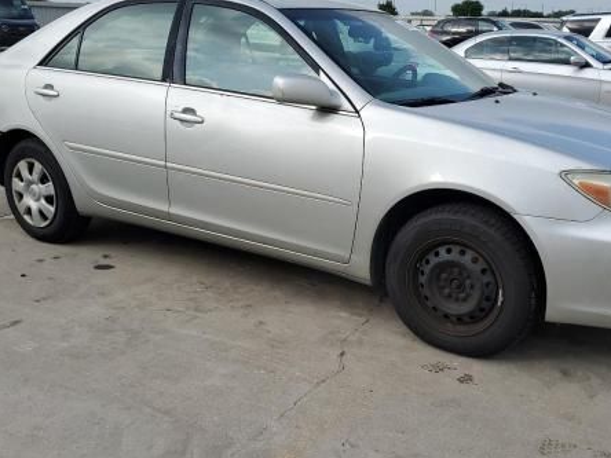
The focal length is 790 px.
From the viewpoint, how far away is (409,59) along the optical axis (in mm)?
4235

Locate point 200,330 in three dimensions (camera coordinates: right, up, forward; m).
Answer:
(-0.51, -0.49, 3.84)

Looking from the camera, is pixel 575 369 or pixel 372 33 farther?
pixel 372 33

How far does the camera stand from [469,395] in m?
3.21

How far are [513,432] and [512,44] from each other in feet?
29.5

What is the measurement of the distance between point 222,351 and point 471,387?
1.13 m

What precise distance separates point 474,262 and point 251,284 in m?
1.52

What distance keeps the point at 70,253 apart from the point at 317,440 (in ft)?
8.71

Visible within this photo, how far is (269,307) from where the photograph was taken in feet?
13.6

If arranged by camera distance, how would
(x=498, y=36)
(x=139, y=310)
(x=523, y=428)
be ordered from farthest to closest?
(x=498, y=36) > (x=139, y=310) > (x=523, y=428)

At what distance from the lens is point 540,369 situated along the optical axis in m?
3.45

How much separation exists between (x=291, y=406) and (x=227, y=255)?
6.47 feet

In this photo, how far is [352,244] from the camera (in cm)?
372

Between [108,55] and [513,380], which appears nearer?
[513,380]

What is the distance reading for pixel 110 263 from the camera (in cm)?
482

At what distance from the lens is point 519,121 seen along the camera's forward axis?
3.63 meters

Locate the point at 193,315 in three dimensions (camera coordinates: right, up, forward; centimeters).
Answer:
(-57, -44, 403)

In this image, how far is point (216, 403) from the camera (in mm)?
3148

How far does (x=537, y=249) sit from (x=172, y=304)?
193cm

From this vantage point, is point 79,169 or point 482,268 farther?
point 79,169

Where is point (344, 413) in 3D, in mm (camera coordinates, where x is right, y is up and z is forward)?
(154, -722, 3066)

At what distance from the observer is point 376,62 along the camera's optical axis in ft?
13.2

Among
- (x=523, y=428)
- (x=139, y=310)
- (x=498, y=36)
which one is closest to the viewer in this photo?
(x=523, y=428)
